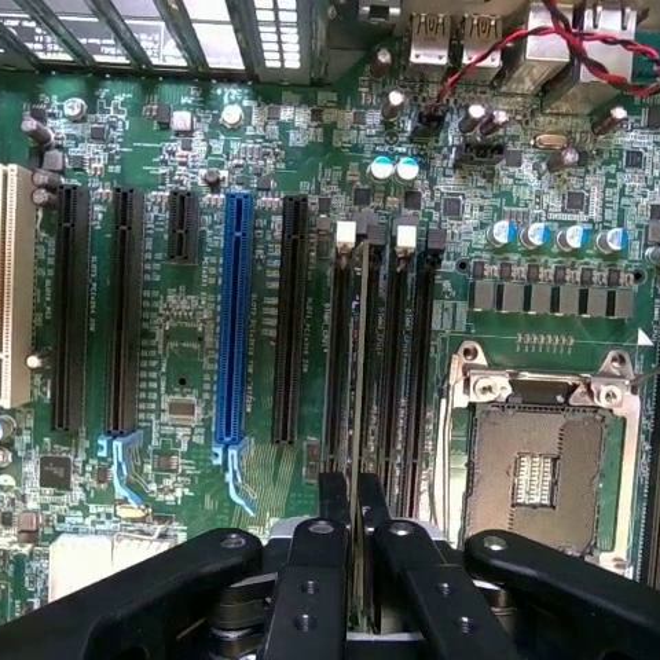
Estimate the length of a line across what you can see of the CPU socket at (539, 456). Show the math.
True size: about 6.4 cm
Opposite edges: (469, 452), (635, 462)
Size in pixels = sqrt((635 - 469)^2 + (462 - 452)^2) = 166 px
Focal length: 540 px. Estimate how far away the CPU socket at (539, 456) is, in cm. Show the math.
Depth = focal length * true size / size in pixels = 540 * 6.4 / 166 = 20.8 cm
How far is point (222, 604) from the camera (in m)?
0.097
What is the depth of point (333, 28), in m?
0.189
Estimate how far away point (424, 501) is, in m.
0.205
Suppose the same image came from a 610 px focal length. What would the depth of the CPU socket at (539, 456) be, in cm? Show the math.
Depth = focal length * true size / size in pixels = 610 * 6.4 / 166 = 23.5 cm
